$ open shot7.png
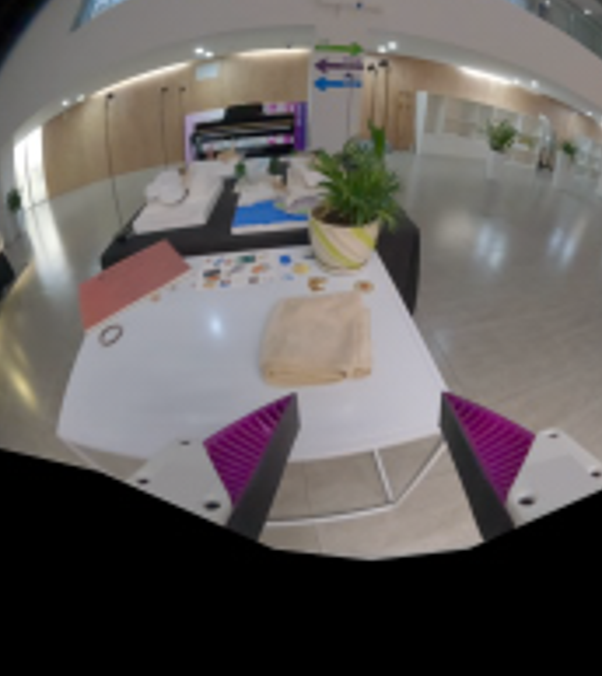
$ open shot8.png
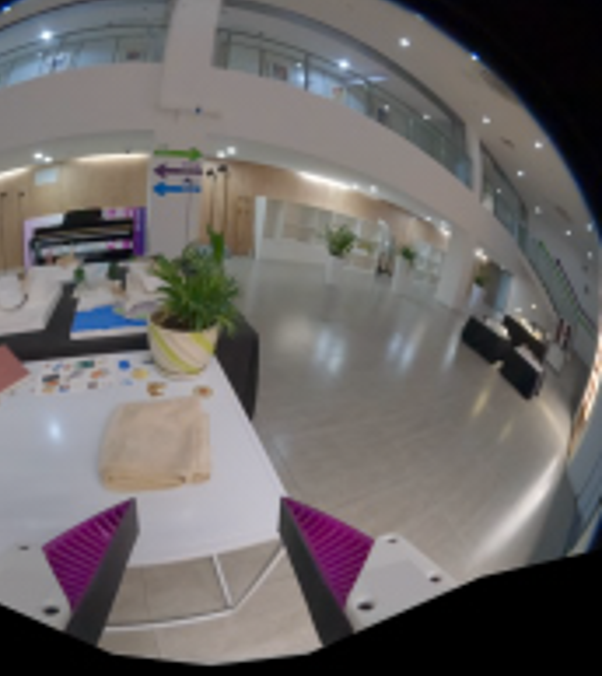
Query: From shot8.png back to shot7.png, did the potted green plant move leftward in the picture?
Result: no
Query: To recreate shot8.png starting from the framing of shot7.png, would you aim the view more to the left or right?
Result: right
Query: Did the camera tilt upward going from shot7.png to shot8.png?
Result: yes
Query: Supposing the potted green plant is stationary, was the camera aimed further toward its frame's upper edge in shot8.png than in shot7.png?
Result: yes
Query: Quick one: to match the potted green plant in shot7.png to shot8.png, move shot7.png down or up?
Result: down
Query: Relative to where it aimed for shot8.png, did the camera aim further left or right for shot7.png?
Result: left
